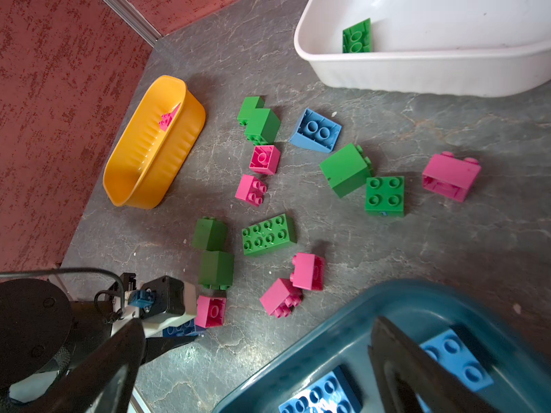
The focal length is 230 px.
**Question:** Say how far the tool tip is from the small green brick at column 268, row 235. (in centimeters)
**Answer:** The fingertips are 17.6 centimeters from the small green brick at column 268, row 235.

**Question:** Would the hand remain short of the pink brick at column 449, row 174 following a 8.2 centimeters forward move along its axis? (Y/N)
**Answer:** Y.

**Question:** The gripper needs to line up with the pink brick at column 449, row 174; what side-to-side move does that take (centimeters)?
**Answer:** It comes to 15.7 centimeters to the right.

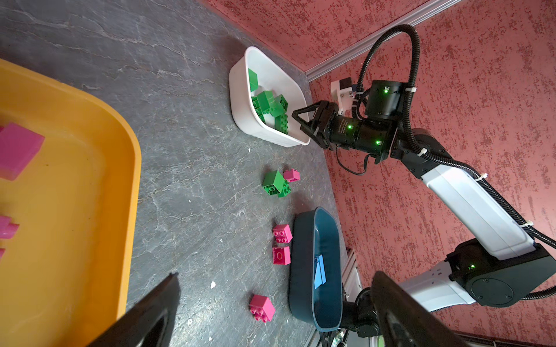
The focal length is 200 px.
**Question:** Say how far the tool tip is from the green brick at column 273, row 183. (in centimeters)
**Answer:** The fingertips are 32.1 centimeters from the green brick at column 273, row 183.

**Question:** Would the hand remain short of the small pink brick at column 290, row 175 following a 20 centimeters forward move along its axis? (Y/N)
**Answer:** Y.

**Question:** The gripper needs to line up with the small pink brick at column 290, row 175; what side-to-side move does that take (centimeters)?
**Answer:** It comes to 4.3 centimeters to the right.

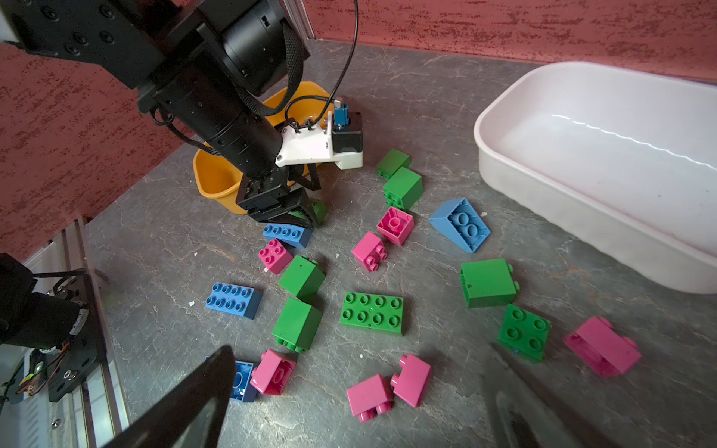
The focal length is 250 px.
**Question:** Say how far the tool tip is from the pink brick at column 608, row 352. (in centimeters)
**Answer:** The fingertips are 20.6 centimeters from the pink brick at column 608, row 352.

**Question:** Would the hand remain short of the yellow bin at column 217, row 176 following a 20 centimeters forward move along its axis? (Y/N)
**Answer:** Y.

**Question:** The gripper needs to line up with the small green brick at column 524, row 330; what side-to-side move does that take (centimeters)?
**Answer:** It comes to 14.4 centimeters to the right.

